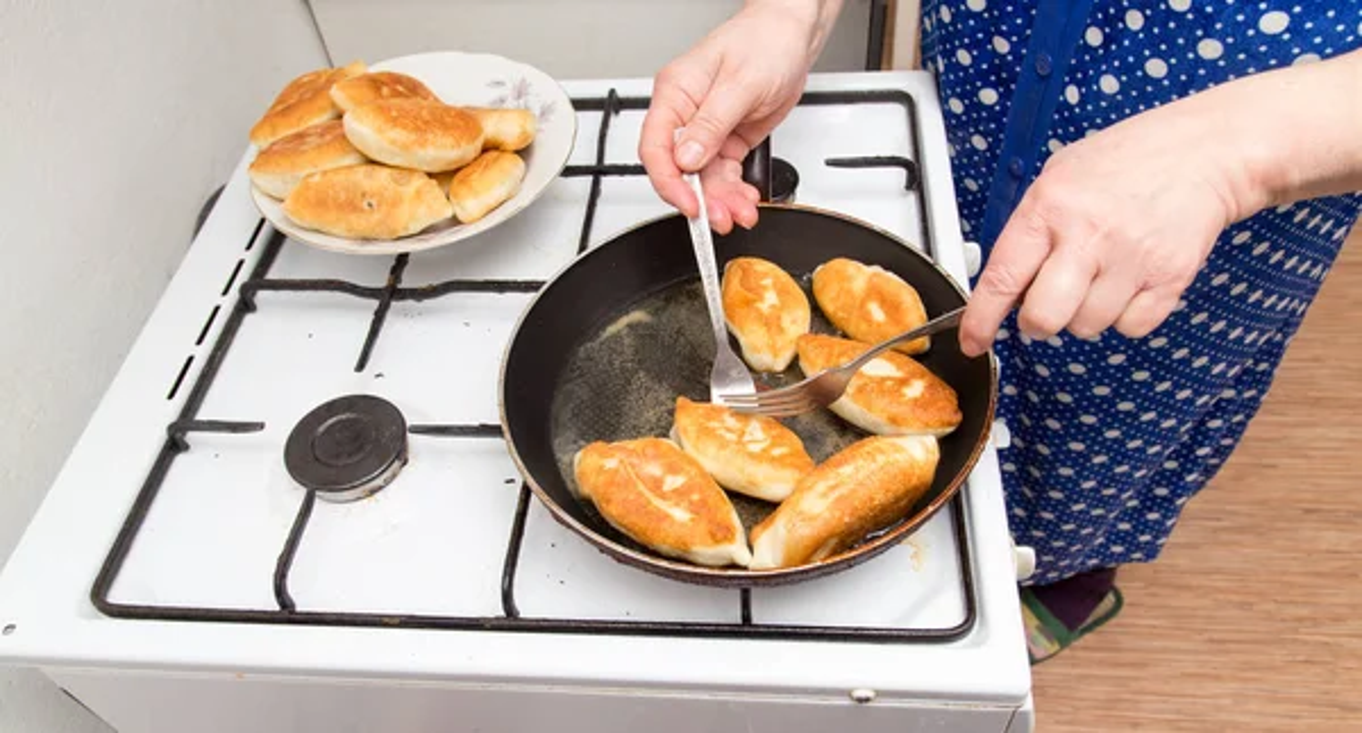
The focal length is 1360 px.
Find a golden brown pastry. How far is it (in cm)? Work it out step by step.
Location: (845, 500)
Endpoints: (750, 566), (936, 443)
Size in the image = √((936 − 750)² + (566 − 443)²) = 223 px
Physical size ≈ 11.6 cm
Depth = focal length × physical size / size in the image = 1360 × 11.6 / 223 = 70.7 cm
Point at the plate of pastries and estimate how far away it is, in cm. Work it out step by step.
Location: (407, 150)
Endpoints: (248, 175), (575, 123)
Size in the image = √((575 − 248)² + (175 − 123)²) = 331 px
Physical size ≈ 21.1 cm
Depth = focal length × physical size / size in the image = 1360 × 21.1 / 331 = 86.7 cm
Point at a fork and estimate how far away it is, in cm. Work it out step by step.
Location: (827, 377)
Endpoints: (736, 411), (963, 312)
Size in the image = √((963 − 736)² + (411 − 312)²) = 248 px
Physical size ≈ 14.0 cm
Depth = focal length × physical size / size in the image = 1360 × 14.0 / 248 = 76.8 cm
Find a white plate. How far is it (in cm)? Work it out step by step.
Location: (466, 94)
Endpoints: (309, 243), (557, 85)
Size in the image = √((557 − 309)² + (243 − 85)²) = 294 px
Physical size ≈ 20.4 cm
Depth = focal length × physical size / size in the image = 1360 × 20.4 / 294 = 94.4 cm
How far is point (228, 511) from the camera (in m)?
0.775
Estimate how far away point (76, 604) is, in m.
0.740
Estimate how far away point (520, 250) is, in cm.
90.1
